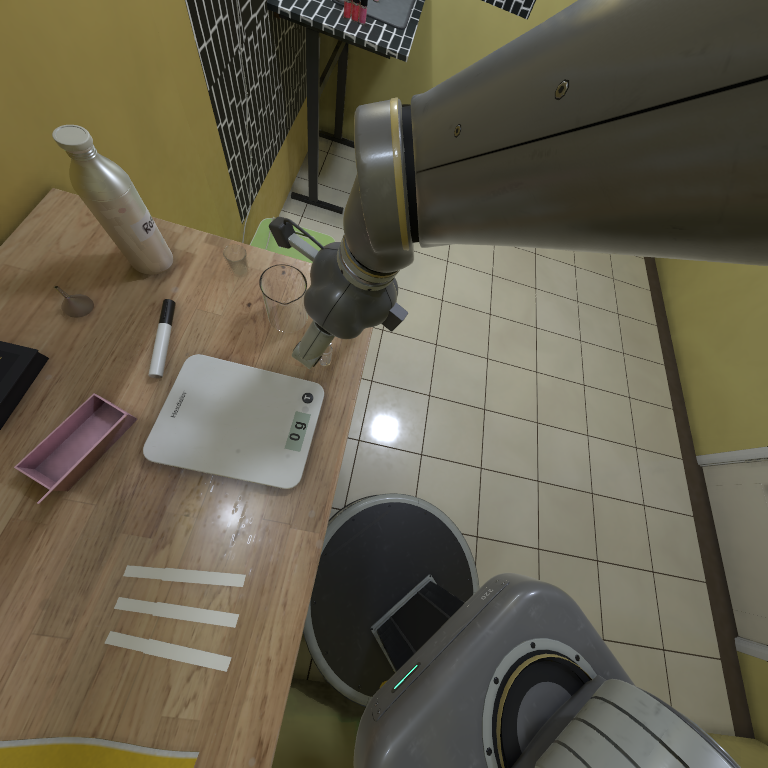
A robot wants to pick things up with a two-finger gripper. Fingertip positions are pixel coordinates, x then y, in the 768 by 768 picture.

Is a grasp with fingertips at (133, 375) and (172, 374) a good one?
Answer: No

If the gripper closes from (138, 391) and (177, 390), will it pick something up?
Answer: No

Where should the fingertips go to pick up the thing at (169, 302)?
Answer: [[152, 339], [178, 340]]

